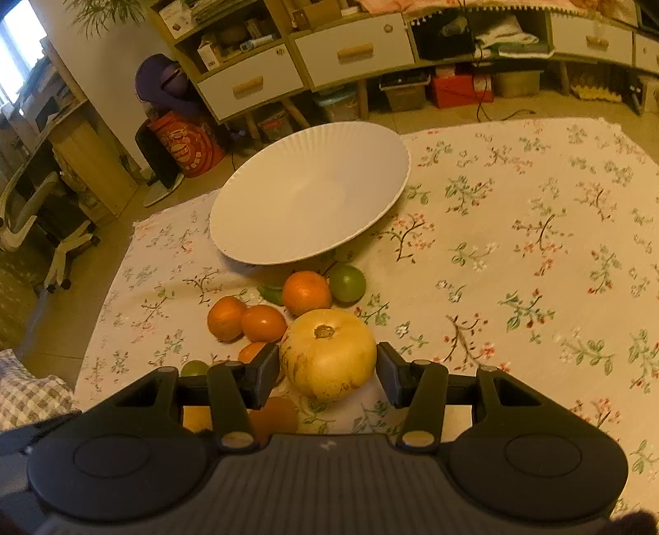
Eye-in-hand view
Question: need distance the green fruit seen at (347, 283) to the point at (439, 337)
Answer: 8 cm.

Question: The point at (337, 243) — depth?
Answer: 22 cm.

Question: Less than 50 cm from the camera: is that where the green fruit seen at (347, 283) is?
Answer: Yes.

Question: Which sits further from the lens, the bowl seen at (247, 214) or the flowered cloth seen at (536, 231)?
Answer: The bowl.

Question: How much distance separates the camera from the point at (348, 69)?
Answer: 85 cm.

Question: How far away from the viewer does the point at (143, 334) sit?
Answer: 30 cm.

